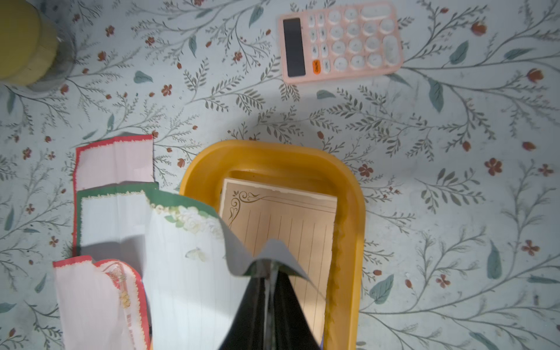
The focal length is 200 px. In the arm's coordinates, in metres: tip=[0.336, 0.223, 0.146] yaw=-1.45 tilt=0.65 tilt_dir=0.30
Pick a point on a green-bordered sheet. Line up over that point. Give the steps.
Green-bordered sheet: pixel (188, 257)
Where the gripper would land: (273, 284)
Error right in the image ≈ -0.049 m
Error up in the image ≈ 0.008 m
Image right, in the arm's axes = (cos(yaw), sin(yaw)) = (cos(-1.45), sin(-1.45)) = (0.121, -0.993)
Image up, in the arm's axes = (-sin(yaw), cos(yaw)) = (0.993, 0.121)
Move = error right × image right + error up × image up = -0.049 × (0.121, -0.993) + 0.008 × (0.993, 0.121) = (0.002, 0.050) m
Goal = tip + move = (0.336, 0.223) + (0.002, 0.050) = (0.338, 0.273) m
Distance to move = √(0.002² + 0.050²) = 0.050 m
Lined up already (within 0.02 m)? 0.050 ≥ 0.02, so no
